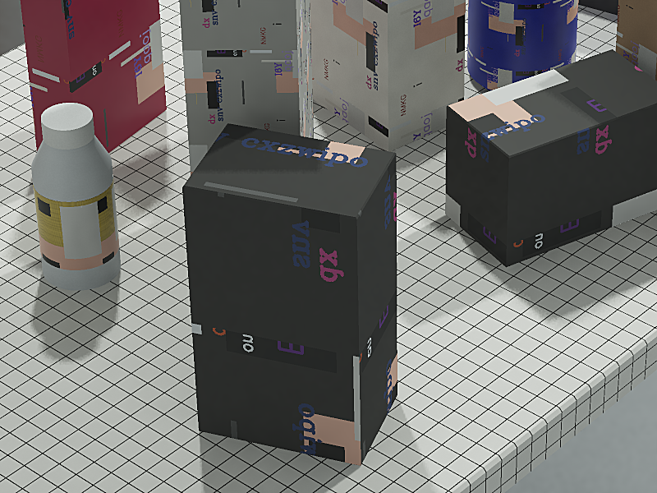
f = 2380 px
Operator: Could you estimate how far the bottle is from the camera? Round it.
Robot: around 5 ft
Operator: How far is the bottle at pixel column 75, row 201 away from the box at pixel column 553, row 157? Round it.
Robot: around 1 ft
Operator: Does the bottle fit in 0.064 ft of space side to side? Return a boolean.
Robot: false
